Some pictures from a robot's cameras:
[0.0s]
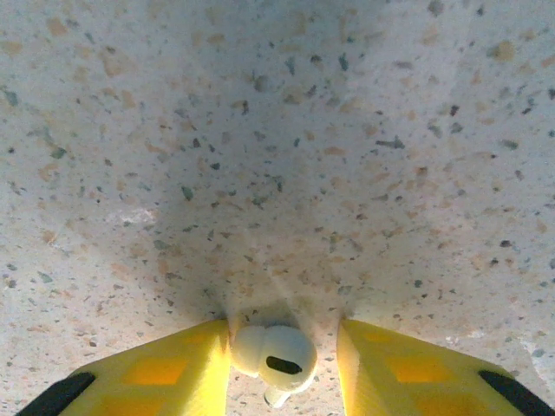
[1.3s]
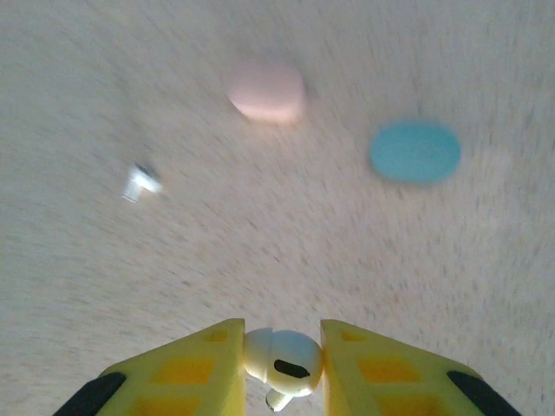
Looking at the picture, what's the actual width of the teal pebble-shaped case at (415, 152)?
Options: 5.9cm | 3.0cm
5.9cm
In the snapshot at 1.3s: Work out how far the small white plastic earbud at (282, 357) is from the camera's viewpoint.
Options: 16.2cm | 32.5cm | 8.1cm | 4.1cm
8.1cm
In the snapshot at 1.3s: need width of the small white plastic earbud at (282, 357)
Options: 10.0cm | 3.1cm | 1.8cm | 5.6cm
1.8cm
